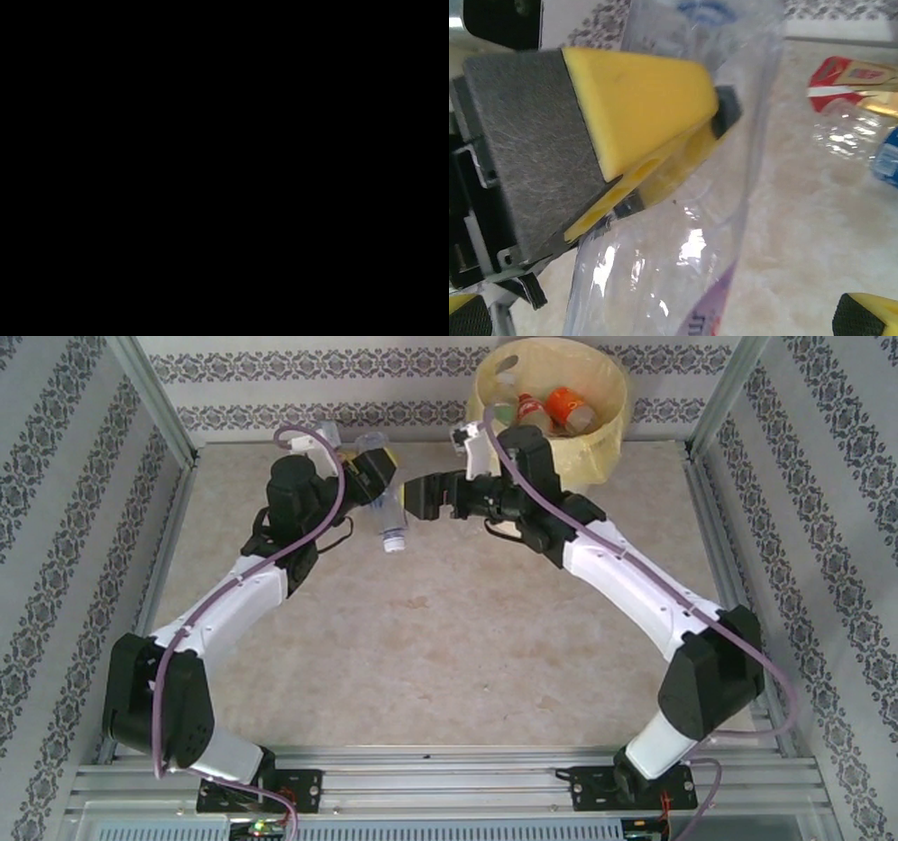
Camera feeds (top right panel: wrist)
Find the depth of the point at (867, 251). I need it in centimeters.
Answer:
about 36.3 cm
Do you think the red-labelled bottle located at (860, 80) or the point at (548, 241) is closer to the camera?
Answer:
the point at (548, 241)
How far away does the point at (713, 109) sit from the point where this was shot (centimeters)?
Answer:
about 10.1 cm
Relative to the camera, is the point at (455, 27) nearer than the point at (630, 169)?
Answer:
no
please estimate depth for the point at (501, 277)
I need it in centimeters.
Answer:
about 10.7 cm
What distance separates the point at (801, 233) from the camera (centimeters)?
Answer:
about 41.4 cm
